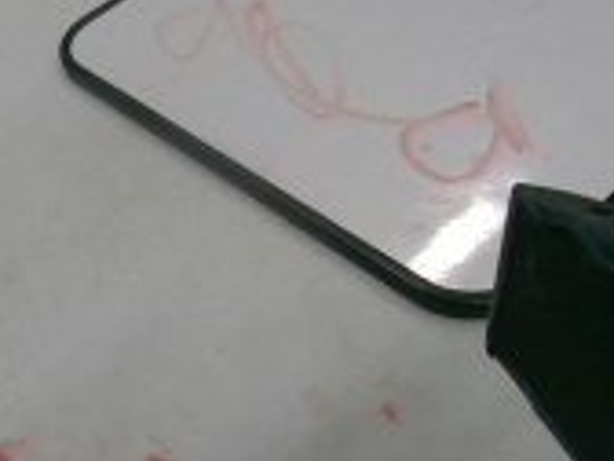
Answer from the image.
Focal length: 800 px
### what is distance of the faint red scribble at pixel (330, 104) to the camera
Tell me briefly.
That's 20.9 centimeters.

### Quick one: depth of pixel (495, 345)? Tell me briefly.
11.7 centimeters from the camera.

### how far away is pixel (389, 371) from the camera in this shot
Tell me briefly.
16.0 centimeters.

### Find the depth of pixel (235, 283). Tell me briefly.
Maybe 17.7 centimeters.

